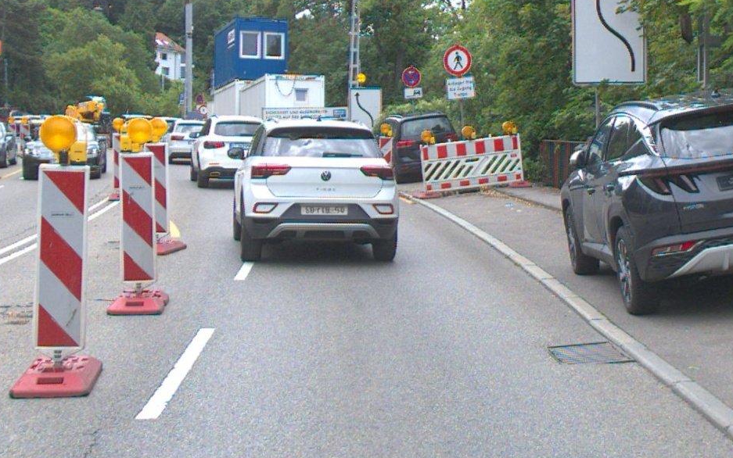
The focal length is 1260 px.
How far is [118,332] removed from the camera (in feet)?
31.5

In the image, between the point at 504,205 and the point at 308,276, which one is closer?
the point at 308,276

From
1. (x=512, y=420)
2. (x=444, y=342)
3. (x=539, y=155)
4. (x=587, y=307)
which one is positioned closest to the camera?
(x=512, y=420)

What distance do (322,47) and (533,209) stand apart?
39.1 metres

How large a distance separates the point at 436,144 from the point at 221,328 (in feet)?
55.1

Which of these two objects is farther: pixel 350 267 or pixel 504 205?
pixel 504 205

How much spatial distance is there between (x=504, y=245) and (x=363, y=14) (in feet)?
131

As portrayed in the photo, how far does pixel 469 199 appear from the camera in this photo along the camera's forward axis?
24.6 metres

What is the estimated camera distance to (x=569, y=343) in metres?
9.24

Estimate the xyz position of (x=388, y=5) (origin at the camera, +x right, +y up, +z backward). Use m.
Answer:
(0.89, 8.71, -51.26)

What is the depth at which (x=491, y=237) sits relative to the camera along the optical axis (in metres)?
17.3

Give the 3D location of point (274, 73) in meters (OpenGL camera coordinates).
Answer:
(-4.28, 6.92, -58.99)

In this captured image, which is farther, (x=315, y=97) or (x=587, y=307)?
(x=315, y=97)

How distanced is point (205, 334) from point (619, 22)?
516 inches

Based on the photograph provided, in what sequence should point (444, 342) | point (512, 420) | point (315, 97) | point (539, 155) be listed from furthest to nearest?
1. point (315, 97)
2. point (539, 155)
3. point (444, 342)
4. point (512, 420)

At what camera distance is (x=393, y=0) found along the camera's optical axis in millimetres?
54328

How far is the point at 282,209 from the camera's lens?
13310 mm

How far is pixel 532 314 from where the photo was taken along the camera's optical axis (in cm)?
1058

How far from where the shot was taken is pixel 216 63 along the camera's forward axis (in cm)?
6396

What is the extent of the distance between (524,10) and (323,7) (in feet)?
103

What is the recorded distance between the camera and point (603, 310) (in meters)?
10.4

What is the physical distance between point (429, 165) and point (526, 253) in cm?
1686

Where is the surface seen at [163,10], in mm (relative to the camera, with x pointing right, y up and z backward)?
(-1725, 1775, -10761)
